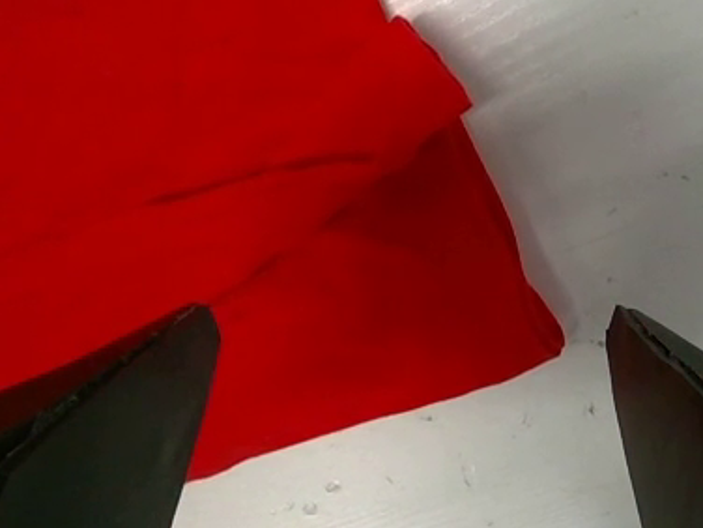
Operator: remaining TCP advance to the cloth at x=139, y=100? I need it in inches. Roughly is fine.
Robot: Approx. 3 inches
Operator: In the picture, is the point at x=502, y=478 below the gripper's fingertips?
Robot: Yes
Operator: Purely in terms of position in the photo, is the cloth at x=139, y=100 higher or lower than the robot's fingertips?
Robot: Higher
